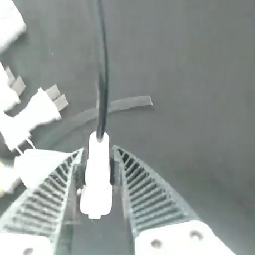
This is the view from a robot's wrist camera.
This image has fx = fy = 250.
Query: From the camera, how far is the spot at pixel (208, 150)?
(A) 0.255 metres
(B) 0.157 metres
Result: (A) 0.255 metres
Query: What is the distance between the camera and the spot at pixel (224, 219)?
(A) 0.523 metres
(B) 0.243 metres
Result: (B) 0.243 metres
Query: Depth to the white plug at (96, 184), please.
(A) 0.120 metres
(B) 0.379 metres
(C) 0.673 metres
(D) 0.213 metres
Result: (A) 0.120 metres
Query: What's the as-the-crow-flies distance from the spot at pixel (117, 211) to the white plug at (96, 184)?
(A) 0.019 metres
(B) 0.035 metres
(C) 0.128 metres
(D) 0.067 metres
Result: (C) 0.128 metres
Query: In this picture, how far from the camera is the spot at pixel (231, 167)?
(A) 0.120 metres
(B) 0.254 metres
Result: (B) 0.254 metres
